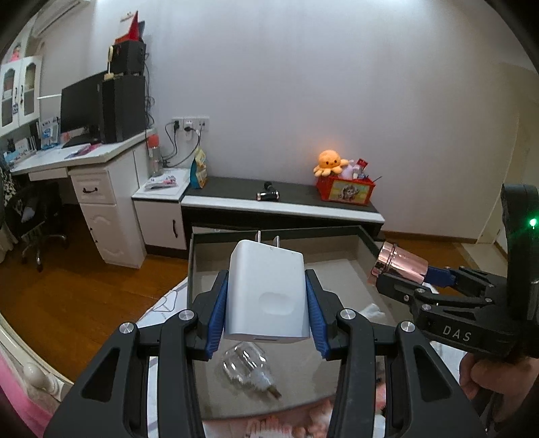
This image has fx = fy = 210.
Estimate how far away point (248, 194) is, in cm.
115.2
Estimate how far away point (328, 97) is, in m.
1.046
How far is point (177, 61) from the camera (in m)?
0.879
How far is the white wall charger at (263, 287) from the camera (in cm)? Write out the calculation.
Actual size ~ 4.0 cm
Edge pixels: (227, 287), (306, 289)
Apparent size = sqrt((306 - 227)**2 + (289 - 287)**2) = 79 px
Depth = focal length * actual size / apparent size = 210 * 4.0 / 79 = 10.6 cm
